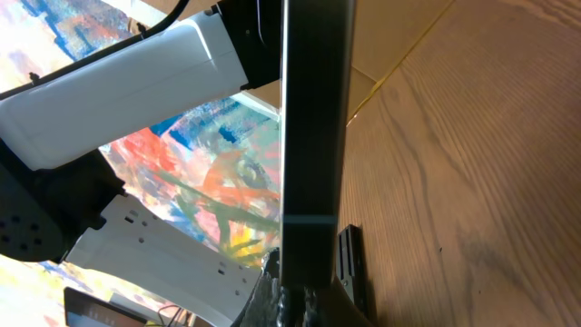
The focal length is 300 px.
Q: What is the depth value of the spot at pixel x=25, y=232? Report lengths in mm. A rough figure will do. Use a full sentence.
A: In this image, the depth of the spot at pixel x=25, y=232 is roughly 223 millimeters.
Q: Could you estimate how far the spot at pixel x=48, y=88 is from the camera? Report lengths in mm. A rough figure will do. Use a full sentence.
A: The spot at pixel x=48, y=88 sits 199 millimeters from the camera.
Q: The spot at pixel x=496, y=240 is how far from the camera? Report lengths in mm. A rough figure will do. Use a full sentence.
A: The distance from the camera to the spot at pixel x=496, y=240 is 298 millimeters.
